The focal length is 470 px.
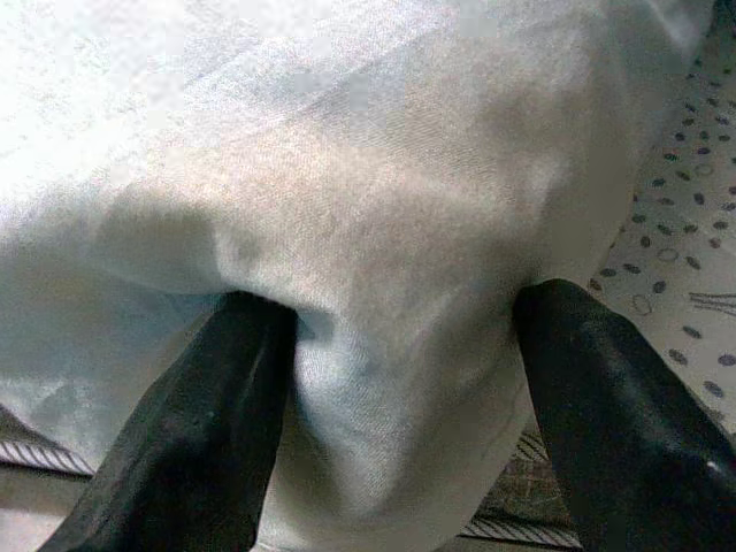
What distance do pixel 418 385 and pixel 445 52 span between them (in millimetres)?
59

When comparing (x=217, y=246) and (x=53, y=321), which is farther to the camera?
(x=53, y=321)

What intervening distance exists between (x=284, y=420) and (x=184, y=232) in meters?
0.038

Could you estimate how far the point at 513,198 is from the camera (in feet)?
0.266

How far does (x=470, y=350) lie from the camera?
0.271 ft

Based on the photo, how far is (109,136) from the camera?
0.271 ft

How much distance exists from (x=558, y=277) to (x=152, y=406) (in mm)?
79

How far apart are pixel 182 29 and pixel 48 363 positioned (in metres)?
0.076

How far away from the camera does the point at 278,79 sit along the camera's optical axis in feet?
0.269

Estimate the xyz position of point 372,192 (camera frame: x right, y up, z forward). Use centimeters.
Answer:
(0.1, 1.2, 7.2)

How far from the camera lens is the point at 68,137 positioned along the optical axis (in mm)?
85

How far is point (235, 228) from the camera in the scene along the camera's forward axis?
70 mm

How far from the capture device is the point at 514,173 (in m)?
0.083

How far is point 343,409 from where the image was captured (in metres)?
0.078

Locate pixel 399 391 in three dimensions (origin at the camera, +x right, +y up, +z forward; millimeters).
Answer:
(5, -20, 76)

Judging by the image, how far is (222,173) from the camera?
0.073m

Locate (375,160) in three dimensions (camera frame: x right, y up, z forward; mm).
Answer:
(1, 18, 75)

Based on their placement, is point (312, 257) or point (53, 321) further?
point (53, 321)

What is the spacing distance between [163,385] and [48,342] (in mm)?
52
